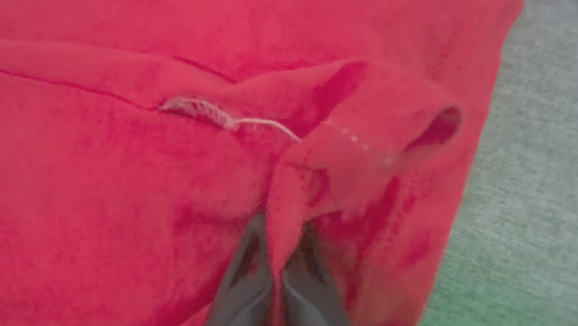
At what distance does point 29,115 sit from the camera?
116 mm

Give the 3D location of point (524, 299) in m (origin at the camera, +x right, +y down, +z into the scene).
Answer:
(0.060, 0.035, 0.105)

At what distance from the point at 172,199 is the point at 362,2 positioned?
0.078 meters

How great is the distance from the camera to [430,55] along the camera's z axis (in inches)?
4.38

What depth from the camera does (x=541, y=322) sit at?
104 millimetres

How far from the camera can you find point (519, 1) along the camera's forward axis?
0.115 meters

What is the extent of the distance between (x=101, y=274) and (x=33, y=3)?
93 millimetres

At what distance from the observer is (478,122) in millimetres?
114

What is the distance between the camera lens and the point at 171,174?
4.23 inches

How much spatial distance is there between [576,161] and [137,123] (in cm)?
12.3

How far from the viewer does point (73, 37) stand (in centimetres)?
12.2

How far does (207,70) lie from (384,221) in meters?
0.065

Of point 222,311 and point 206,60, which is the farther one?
point 206,60

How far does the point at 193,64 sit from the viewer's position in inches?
4.60

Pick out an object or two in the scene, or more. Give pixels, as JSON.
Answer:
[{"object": "loose pale thread", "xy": [236, 123]}]

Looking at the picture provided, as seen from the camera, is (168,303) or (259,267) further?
(168,303)

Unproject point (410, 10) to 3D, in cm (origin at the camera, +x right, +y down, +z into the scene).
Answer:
(3.4, -4.3, 11.4)
